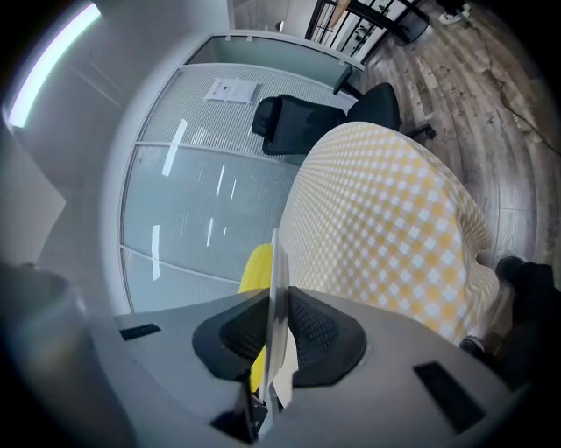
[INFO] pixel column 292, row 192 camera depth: 73.7cm
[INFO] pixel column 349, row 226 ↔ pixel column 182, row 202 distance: 118.7cm
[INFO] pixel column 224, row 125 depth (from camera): 92.5cm
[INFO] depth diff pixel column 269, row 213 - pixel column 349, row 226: 84.0cm
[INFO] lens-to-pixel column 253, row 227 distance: 103.5cm
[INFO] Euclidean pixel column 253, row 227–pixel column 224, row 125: 90.5cm
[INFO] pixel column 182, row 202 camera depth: 93.7cm
